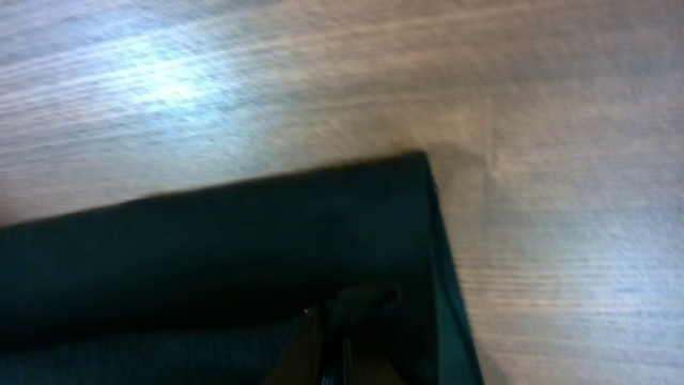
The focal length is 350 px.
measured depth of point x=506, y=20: 12.2 centimeters
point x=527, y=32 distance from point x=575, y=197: 6.7 centimeters
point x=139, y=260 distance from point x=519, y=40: 21.7 centimeters
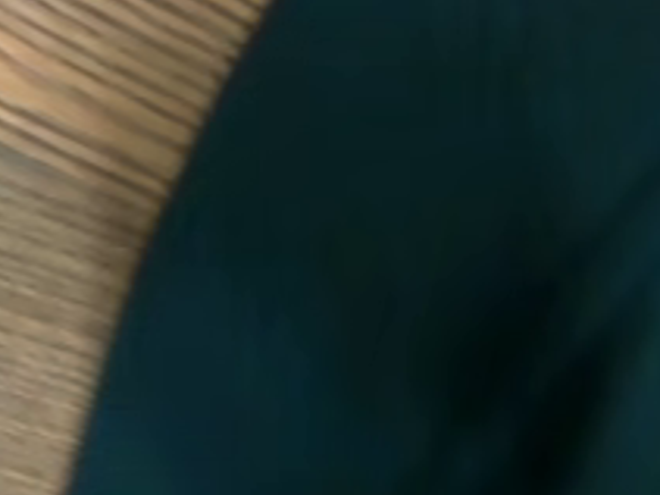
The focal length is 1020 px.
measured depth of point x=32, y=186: 15.2 centimeters
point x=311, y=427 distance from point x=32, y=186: 6.3 centimeters
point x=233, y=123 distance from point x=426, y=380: 5.7 centimeters
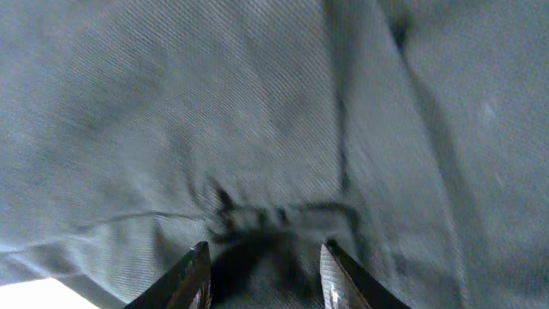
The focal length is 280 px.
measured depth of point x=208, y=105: 10.1 centimeters
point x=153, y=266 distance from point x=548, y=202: 14.6 centimeters
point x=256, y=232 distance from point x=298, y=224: 1.8 centimeters
